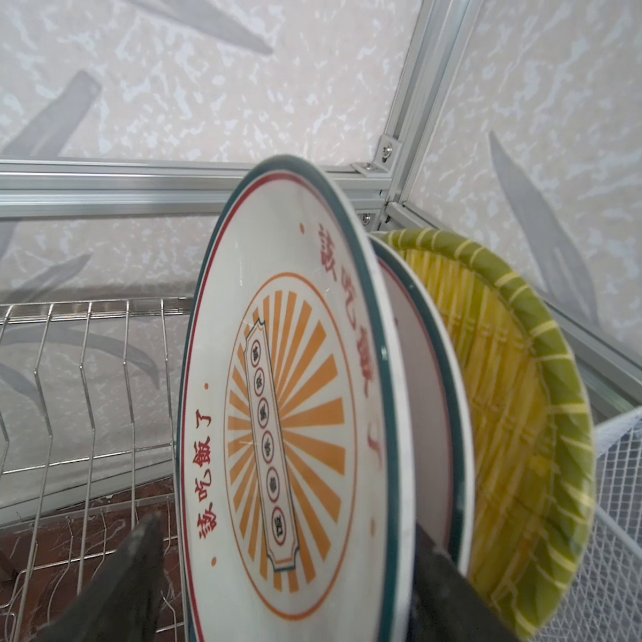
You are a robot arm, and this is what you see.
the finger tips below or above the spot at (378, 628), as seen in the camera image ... above
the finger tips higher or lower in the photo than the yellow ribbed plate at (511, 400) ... lower
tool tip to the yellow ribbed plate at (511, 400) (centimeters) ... 10
